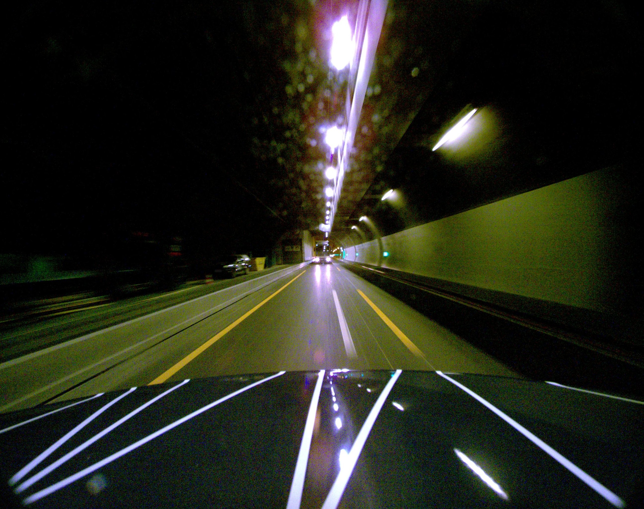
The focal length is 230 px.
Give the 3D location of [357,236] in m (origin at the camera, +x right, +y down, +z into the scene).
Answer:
(5.44, -3.22, 35.82)

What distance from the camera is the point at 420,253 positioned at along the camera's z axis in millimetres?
14131

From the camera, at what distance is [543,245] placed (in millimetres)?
6164

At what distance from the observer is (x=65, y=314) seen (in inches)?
274

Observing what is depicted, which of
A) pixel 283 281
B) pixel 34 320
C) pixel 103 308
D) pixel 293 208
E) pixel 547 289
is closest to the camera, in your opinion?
pixel 547 289

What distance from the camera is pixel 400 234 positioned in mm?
17337

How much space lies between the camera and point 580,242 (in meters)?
5.28

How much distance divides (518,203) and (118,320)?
12.1 metres

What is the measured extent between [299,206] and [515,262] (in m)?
25.4

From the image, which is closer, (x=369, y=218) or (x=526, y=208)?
(x=526, y=208)

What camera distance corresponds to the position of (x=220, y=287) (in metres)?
13.1

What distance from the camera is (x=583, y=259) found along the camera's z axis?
5.21m

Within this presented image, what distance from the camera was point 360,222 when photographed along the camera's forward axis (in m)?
27.1

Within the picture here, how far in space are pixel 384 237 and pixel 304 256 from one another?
24953 mm

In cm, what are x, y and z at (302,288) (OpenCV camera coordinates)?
(-103, 158, 1145)

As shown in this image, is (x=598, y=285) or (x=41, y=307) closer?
(x=598, y=285)

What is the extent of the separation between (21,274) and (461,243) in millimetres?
14890

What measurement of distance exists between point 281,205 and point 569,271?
25.1 metres

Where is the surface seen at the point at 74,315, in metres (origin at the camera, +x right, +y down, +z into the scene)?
(-7.62, 1.77, 6.92)

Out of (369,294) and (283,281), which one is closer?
(369,294)

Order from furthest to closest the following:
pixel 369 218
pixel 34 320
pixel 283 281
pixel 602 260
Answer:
pixel 369 218, pixel 283 281, pixel 34 320, pixel 602 260

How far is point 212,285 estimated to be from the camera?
13382 millimetres

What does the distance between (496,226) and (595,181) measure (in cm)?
309
